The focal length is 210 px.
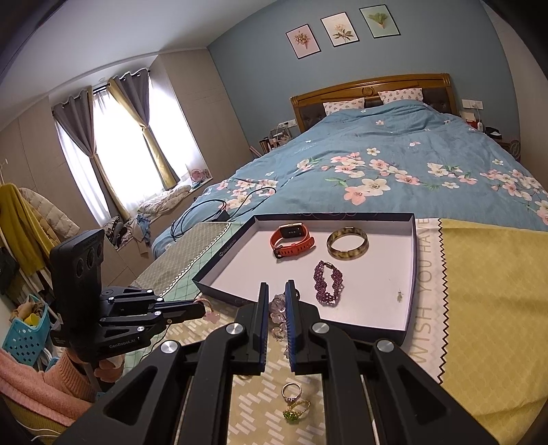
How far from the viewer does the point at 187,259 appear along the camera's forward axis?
43.7 cm

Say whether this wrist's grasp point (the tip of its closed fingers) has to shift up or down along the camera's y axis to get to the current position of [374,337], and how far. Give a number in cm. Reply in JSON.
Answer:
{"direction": "down", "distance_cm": 5.6}

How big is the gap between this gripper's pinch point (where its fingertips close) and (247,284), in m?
0.187

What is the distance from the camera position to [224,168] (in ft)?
8.619

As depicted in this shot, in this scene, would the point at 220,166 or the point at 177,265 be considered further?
the point at 220,166

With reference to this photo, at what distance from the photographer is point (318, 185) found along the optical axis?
0.625 metres

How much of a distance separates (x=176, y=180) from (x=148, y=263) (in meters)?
1.113

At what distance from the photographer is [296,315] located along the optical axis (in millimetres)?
86

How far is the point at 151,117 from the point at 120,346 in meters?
2.876

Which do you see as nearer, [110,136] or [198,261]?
[198,261]

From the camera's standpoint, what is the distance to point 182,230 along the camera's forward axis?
0.964 meters

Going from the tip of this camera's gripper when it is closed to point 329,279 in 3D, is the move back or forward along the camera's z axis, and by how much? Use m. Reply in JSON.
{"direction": "forward", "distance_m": 0.131}

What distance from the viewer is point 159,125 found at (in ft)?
6.951

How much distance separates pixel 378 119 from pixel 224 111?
2.076m

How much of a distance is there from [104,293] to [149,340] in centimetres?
11.5

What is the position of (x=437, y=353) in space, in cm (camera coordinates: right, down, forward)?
(15.0, 10.8, 12.8)

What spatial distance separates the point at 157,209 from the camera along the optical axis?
2002 millimetres

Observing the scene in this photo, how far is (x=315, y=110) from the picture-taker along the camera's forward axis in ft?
6.522

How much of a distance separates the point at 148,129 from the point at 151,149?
0.885 ft

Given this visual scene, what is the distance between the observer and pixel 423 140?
32.29 inches

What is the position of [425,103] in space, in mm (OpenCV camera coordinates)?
(1359, -1214, 1244)

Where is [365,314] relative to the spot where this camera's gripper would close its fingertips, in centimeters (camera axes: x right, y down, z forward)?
(9.6, 4.6, 7.2)

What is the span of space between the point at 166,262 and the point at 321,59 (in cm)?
241.6

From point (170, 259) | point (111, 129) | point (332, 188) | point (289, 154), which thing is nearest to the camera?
point (170, 259)

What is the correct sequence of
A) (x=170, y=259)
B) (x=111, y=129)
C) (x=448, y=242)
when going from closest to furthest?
(x=448, y=242) < (x=170, y=259) < (x=111, y=129)

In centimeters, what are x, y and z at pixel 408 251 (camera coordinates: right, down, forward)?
(17.9, 2.0, 24.3)

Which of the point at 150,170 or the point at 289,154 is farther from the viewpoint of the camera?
the point at 150,170
